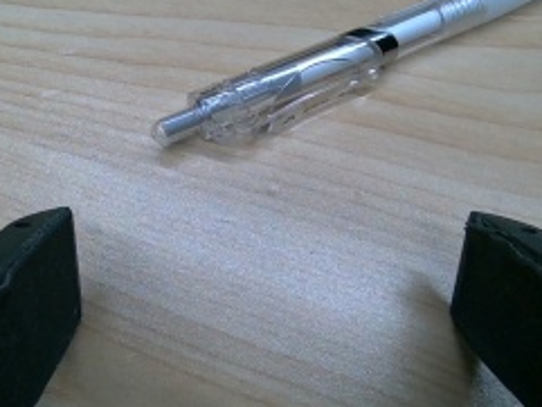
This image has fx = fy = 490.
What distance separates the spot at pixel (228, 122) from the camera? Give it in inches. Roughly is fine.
5

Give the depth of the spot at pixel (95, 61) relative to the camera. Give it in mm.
130

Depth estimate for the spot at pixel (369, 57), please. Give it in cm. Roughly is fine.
13

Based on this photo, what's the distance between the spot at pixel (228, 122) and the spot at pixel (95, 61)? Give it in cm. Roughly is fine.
4

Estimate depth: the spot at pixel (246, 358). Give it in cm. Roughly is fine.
9

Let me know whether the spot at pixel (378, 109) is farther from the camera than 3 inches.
yes

